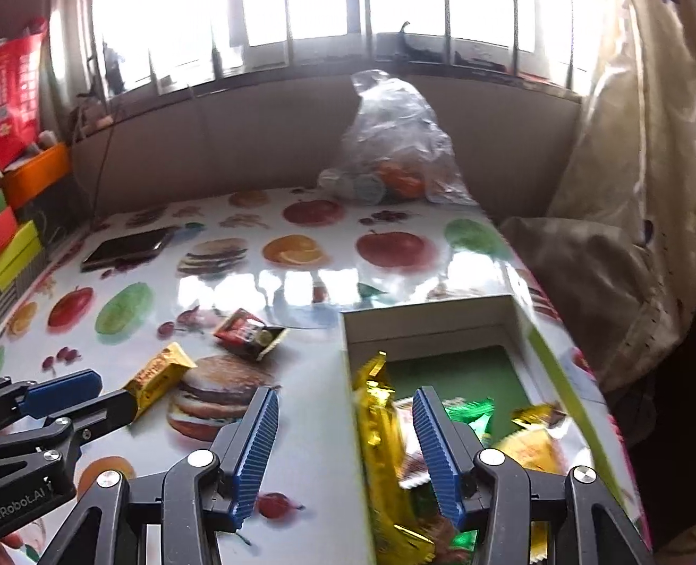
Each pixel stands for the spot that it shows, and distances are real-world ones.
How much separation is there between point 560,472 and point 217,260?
39.7cm

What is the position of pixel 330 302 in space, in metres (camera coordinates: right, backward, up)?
(-0.016, -0.308, -0.019)

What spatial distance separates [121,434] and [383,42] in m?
0.673

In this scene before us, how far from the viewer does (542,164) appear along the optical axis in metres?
0.555

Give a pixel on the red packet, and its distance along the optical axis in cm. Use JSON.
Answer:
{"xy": [248, 334], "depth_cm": 25.9}

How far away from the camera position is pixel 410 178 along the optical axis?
45.2 centimetres

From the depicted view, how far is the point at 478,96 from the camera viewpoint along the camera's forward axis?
501 mm

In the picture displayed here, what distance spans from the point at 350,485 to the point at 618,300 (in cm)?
53.0

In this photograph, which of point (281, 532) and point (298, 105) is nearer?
point (281, 532)

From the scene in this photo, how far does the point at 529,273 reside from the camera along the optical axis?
0.337m

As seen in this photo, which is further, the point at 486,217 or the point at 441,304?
the point at 486,217

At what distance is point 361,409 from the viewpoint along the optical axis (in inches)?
7.19

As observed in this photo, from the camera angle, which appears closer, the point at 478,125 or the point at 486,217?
the point at 486,217

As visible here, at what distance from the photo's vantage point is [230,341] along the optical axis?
0.262m

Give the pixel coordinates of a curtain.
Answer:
(652, 188)

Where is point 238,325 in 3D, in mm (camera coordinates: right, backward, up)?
(-96, -272, -36)

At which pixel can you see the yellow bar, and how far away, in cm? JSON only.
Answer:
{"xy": [161, 379], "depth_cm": 22.1}

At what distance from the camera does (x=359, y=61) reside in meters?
0.486

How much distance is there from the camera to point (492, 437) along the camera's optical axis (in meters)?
0.185

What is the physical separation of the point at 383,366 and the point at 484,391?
0.082 meters
